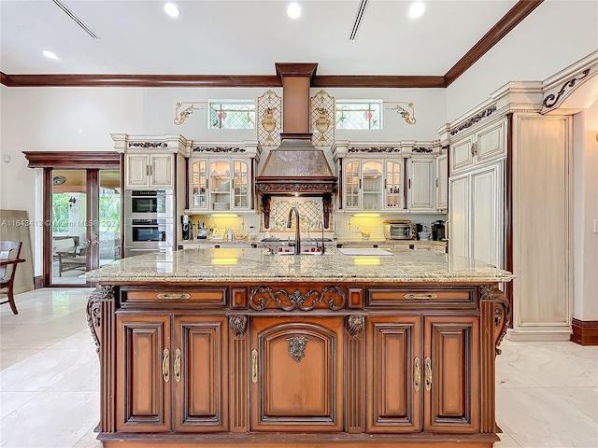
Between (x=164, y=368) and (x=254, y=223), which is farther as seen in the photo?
(x=254, y=223)

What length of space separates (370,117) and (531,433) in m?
4.81

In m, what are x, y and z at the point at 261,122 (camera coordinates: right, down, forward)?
(-0.66, -1.78, 5.29)

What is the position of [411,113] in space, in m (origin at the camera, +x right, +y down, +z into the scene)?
(1.98, -1.95, 5.30)

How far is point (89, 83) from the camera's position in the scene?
5.16m

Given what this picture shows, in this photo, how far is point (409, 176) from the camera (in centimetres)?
499

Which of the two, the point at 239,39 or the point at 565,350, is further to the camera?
the point at 239,39

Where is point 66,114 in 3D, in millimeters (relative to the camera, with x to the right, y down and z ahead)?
(-4006, -1894, 5199)

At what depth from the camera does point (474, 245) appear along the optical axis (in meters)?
3.54

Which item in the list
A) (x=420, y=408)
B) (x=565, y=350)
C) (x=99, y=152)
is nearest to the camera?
(x=420, y=408)

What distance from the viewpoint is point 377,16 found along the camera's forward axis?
12.0 feet

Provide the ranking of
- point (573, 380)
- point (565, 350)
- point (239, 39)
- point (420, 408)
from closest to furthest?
point (420, 408) < point (573, 380) < point (565, 350) < point (239, 39)

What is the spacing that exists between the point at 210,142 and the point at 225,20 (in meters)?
1.76

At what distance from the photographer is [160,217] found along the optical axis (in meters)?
4.63

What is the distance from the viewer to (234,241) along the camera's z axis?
16.1 ft

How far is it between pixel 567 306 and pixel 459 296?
2404mm

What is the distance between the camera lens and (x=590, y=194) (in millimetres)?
2936

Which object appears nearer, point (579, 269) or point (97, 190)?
point (579, 269)

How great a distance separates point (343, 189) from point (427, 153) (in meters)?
1.51

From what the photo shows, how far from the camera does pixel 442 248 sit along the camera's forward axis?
4.81 meters

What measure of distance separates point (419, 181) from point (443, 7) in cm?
237

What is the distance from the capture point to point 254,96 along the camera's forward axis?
5.27m

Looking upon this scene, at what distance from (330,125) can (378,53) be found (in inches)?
51.8
